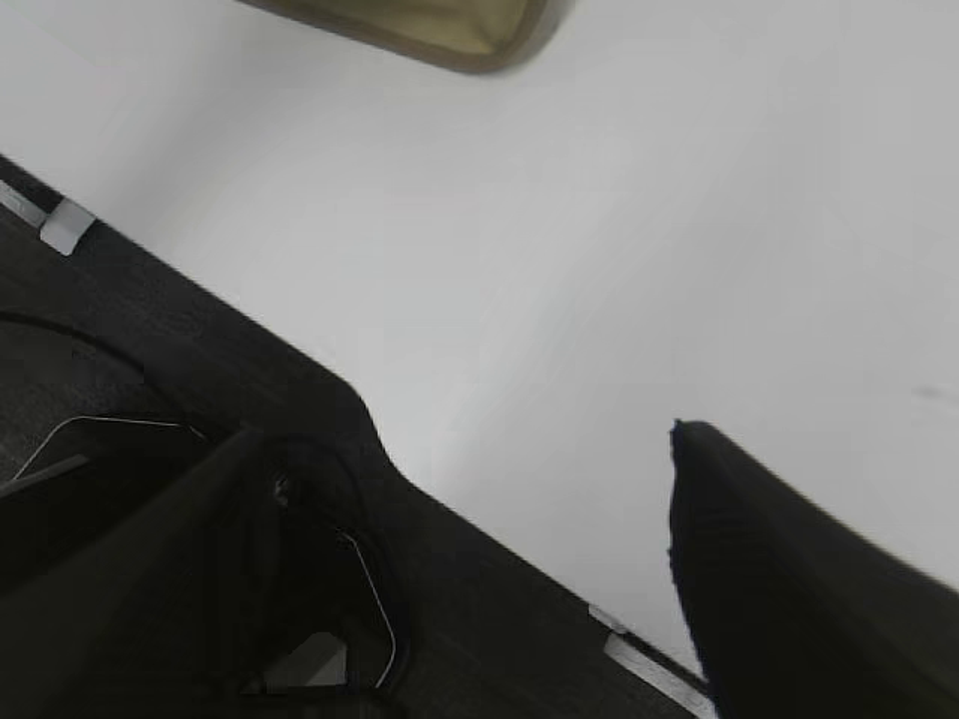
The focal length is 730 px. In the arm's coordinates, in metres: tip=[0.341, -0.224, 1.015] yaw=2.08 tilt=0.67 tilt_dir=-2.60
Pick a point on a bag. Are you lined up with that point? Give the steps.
Bag: at (450, 30)
Spot straight below the gripper: (476, 503)
Error right in the image ≈ -0.013 m
Error up in the image ≈ 0.256 m
Image right, in the arm's axes = (cos(yaw), sin(yaw)) = (cos(2.08), sin(2.08)) = (-0.487, 0.873)
Image up, in the arm's axes = (-sin(yaw), cos(yaw)) = (-0.873, -0.487)
Move = error right · image right + error up · image up = -0.013 · (-0.487, 0.873) + 0.256 · (-0.873, -0.487) = (-0.217, -0.136) m
Target = tip + move = (0.341, -0.224) + (-0.217, -0.136) = (0.124, -0.360) m
Length of the move = √((-0.217)² + (-0.136)²) = 0.256 m
Lined up (within 0.02 m)? 0.256 ≥ 0.02, so no
